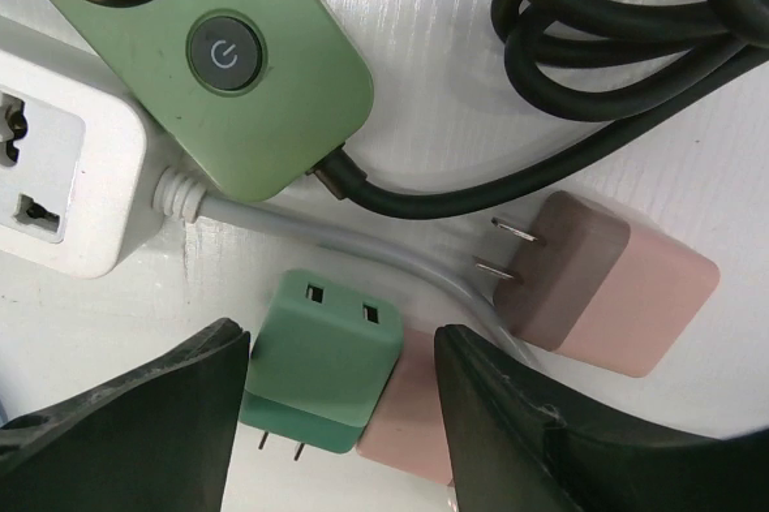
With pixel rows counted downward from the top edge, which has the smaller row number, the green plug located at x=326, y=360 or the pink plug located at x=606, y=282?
The pink plug
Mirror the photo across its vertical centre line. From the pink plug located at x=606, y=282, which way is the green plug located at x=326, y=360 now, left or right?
Right
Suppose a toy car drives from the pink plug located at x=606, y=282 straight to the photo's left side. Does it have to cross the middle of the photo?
Yes
